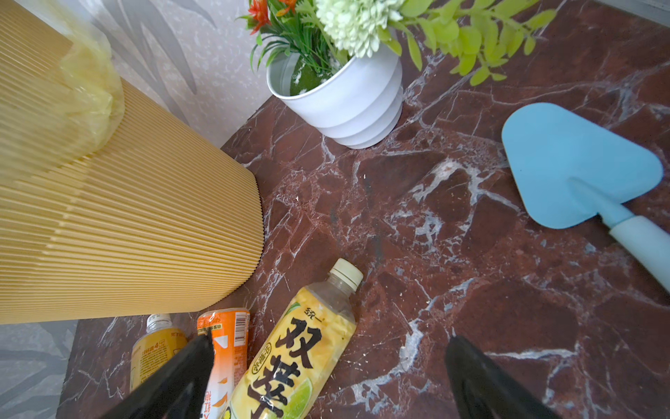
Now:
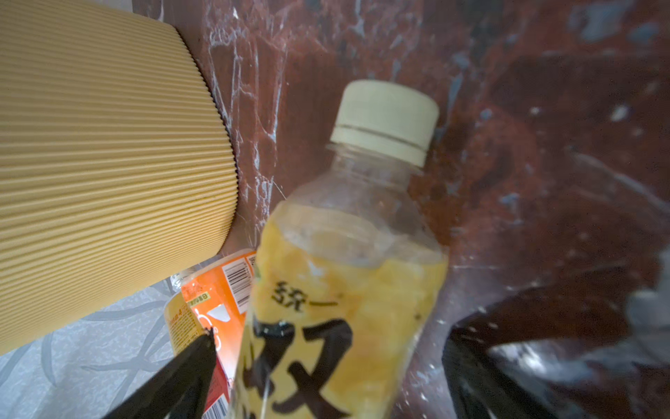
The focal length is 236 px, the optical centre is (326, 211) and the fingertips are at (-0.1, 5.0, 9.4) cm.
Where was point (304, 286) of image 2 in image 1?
[315, 311]
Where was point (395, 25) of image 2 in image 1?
[357, 244]
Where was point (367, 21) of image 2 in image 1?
[350, 238]
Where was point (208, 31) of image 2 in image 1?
[277, 192]
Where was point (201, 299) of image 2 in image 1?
[215, 328]
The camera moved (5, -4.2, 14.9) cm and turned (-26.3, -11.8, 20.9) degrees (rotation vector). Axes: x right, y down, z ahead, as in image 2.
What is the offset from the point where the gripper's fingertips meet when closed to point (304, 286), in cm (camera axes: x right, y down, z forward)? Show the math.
Same point in image 1: (315, 311)
Lens distortion: small, but non-square pixels can throw off triangulation
Depth ~ 5.9 cm
Right of the camera = (x - centre x) * depth / focal length = (304 - 326) * 5.9 / 236 = -0.6 cm
Down from the camera = (y - centre y) * depth / focal length = (286 - 211) * 5.9 / 236 = 1.9 cm
From the fingertips = (right, down, depth) - fingertips = (-0.6, 1.9, 5.9) - (-0.1, 5.0, 9.4) = (-0.5, -3.1, -3.5) cm
Between the fingers? no
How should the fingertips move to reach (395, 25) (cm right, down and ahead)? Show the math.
Same point in image 1: (357, 244)
Lens distortion: small, but non-square pixels can throw off triangulation
Depth ~ 8.2 cm
Right of the camera ~ 2.4 cm
Down from the camera ~ -6.1 cm
From the fingertips = (right, down, depth) - fingertips = (2.4, -6.1, 8.2) - (-0.1, 5.0, 9.4) = (2.5, -11.1, -1.2) cm
Between the fingers? no
